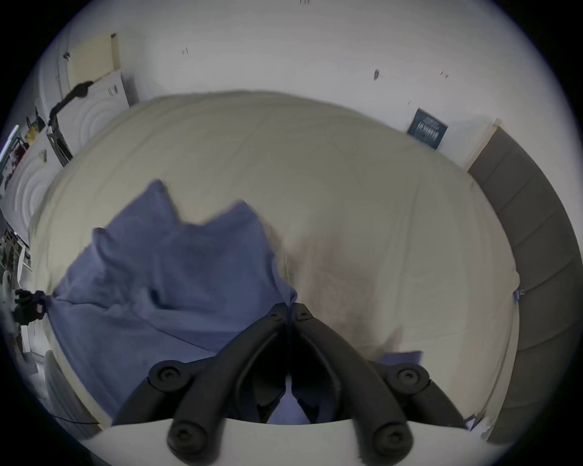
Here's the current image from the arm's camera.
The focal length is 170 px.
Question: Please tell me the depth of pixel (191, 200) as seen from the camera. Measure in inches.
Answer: 9.2 in

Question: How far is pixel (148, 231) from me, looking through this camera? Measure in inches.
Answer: 7.8 in

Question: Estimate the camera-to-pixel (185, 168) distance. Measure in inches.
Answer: 10.6 in

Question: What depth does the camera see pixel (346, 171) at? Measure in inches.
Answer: 11.8 in

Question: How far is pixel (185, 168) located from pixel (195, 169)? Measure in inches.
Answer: 0.9 in

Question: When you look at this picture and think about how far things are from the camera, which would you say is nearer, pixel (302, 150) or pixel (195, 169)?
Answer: pixel (195, 169)

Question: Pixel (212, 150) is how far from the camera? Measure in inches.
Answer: 11.9 in

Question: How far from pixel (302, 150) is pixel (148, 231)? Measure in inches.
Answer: 12.3 in

